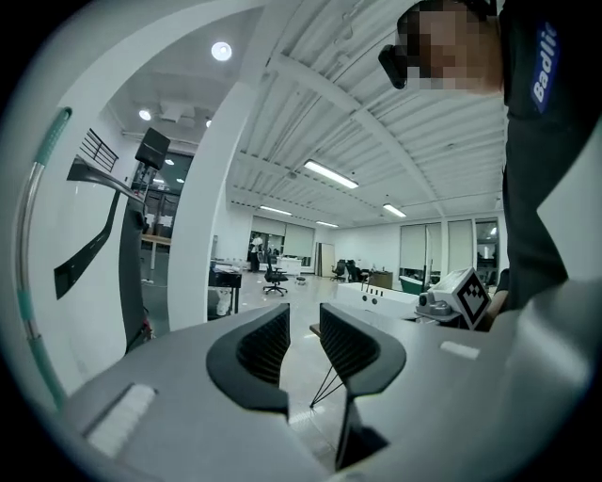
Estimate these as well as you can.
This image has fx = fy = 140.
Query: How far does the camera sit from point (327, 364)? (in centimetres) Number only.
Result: 119.2
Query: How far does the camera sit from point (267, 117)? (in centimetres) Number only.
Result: 158.7
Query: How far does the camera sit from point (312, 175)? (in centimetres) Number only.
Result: 307.1
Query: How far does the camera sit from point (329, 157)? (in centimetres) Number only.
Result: 238.3
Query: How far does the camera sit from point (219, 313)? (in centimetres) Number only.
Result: 130.7
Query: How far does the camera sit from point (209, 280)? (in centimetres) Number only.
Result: 122.3
